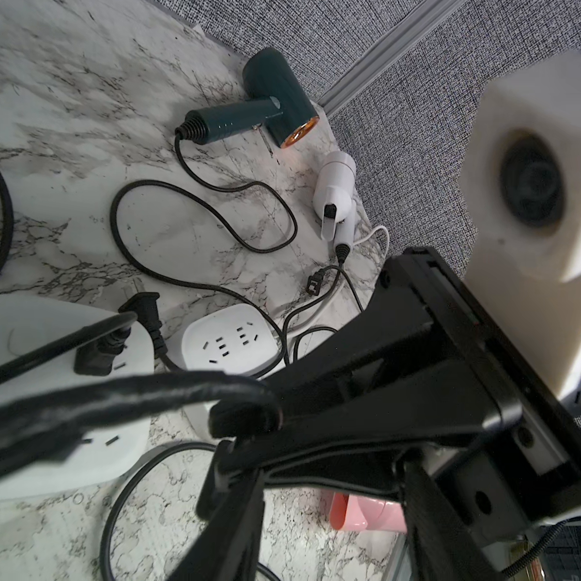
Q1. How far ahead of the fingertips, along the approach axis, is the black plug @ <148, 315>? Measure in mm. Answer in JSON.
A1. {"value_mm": 141}

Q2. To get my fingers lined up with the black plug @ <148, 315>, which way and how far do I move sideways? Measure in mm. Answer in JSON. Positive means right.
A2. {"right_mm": -129}

